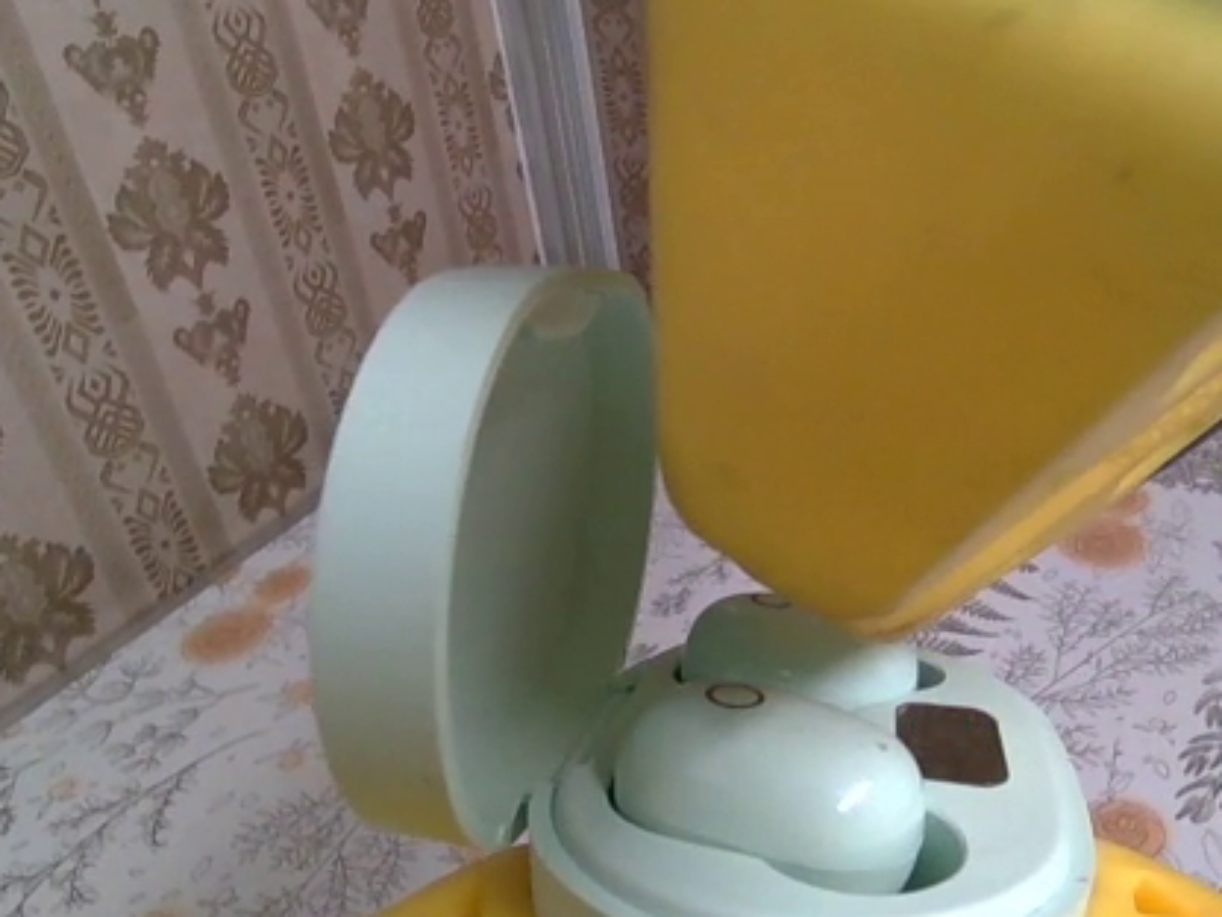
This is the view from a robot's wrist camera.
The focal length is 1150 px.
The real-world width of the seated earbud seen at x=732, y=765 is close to 1.2 centimetres.
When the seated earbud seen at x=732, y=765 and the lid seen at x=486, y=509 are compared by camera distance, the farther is the lid.
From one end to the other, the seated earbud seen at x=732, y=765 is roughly 2.2 centimetres.
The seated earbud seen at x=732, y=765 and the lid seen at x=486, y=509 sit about 3.6 centimetres from each other.
